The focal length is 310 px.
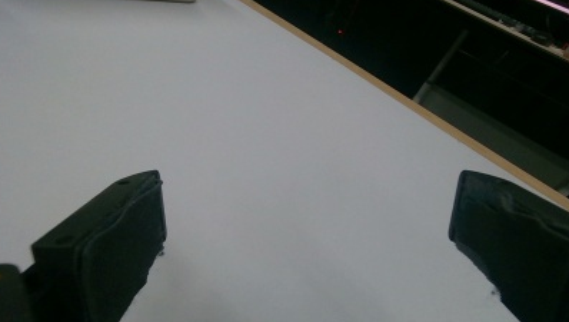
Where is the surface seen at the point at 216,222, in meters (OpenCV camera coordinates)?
(-0.038, 0.034, 0.173)

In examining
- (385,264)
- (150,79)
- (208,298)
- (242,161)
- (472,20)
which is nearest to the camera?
(208,298)

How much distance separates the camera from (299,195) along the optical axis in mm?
213

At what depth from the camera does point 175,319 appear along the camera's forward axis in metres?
0.130

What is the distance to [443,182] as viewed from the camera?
29.6cm

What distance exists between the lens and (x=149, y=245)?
3.22 inches

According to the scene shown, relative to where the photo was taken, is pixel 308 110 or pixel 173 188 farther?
pixel 308 110

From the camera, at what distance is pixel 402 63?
163.8 centimetres

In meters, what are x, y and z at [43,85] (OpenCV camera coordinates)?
(-0.162, -0.051, 0.205)

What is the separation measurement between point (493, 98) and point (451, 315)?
1.630 meters

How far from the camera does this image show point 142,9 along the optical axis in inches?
13.82

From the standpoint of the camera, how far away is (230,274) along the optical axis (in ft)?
0.503

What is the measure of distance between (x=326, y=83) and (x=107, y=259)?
1.120ft

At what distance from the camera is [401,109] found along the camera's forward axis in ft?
1.294

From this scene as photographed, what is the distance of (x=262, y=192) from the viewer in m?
0.202

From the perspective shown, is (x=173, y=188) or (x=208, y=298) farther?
(x=173, y=188)

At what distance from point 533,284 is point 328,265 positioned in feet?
0.396

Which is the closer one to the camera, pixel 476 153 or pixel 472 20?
pixel 476 153

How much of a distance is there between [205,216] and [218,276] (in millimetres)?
36

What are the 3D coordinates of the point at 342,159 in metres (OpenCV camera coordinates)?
(0.049, -0.001, 0.263)

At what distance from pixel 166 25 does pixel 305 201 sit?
26.4 centimetres

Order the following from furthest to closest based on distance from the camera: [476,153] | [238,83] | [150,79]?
[476,153] → [238,83] → [150,79]

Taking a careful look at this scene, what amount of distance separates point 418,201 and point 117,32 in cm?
31.4
